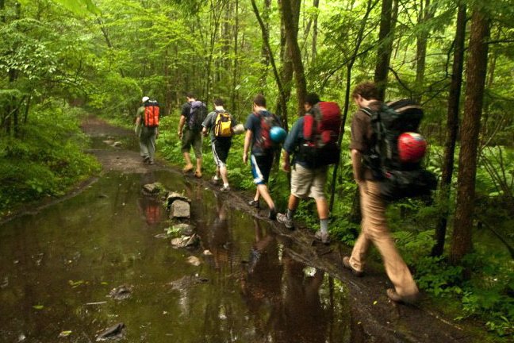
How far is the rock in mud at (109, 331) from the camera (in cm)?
350.8
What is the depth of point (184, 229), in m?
6.30
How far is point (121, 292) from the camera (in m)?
4.28
